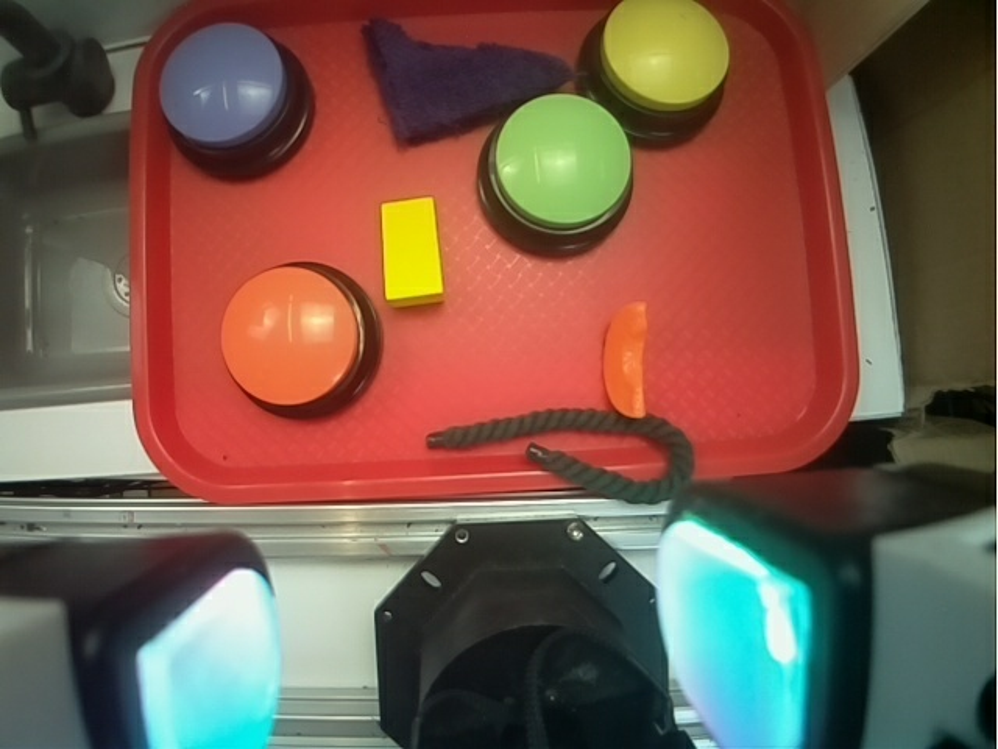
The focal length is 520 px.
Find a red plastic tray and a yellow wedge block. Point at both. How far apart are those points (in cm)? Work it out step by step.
Red plastic tray: at (467, 459), depth ≈ 27.8 cm
Yellow wedge block: at (410, 250), depth ≈ 27.4 cm
Offset across the image ≈ 11.6 cm
Depth offset = 27.8 - 27.4 = 0.4 cm
Straight-line distance = √(offset across the image² + depth offset²) = √(11.6² + 0.4²) = 11.6 cm
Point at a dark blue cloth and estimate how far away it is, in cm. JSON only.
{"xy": [445, 78], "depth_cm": 27.7}
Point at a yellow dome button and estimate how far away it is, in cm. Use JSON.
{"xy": [665, 60], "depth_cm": 25.7}
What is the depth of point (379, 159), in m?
0.288
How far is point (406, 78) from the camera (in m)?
0.279
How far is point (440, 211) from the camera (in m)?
0.287
